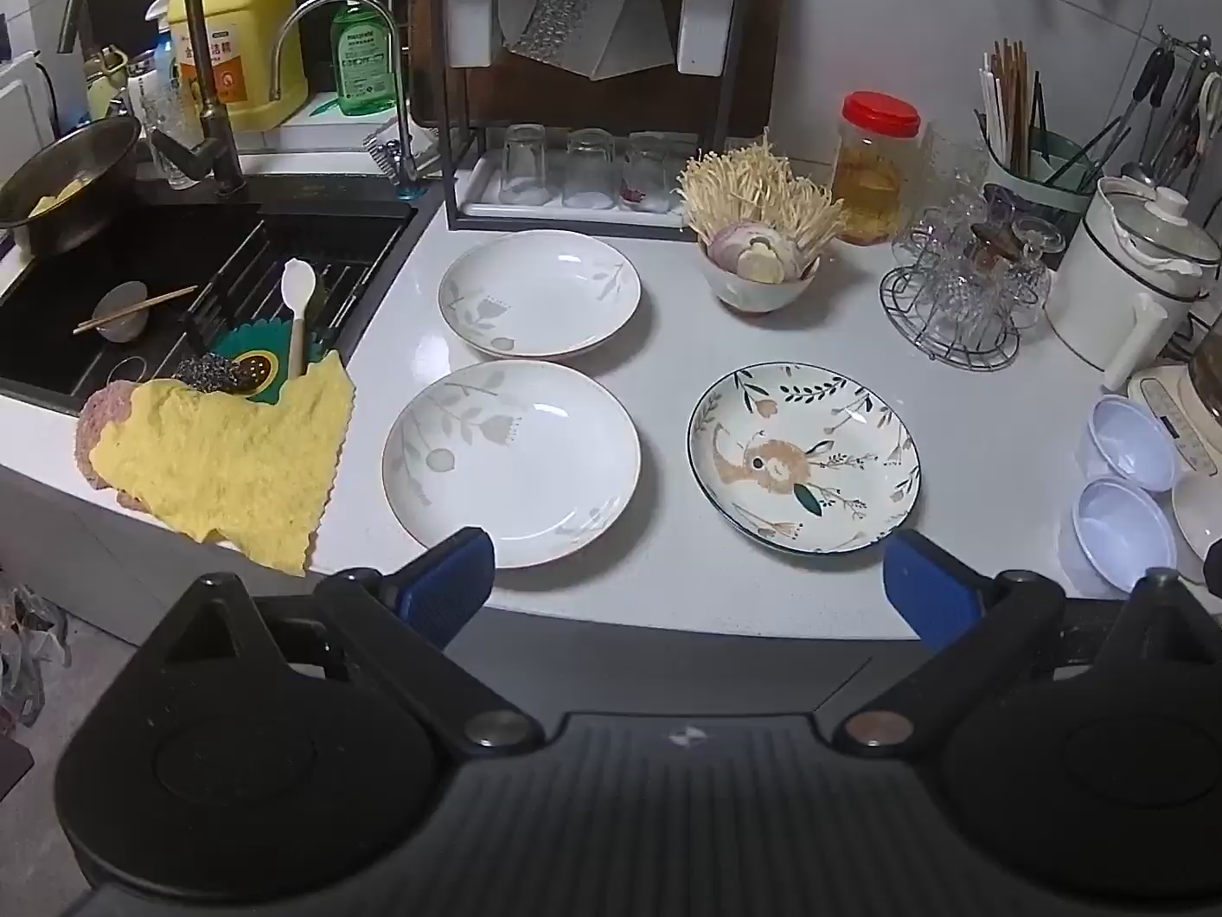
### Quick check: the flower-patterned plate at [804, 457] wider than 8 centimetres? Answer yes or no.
Yes

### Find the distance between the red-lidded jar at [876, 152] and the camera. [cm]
About 68.1 centimetres

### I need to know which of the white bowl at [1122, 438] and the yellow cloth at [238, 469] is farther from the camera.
The white bowl

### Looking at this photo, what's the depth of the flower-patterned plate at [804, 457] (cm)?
About 50.3 centimetres

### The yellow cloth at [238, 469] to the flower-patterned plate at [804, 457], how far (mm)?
About 454 millimetres

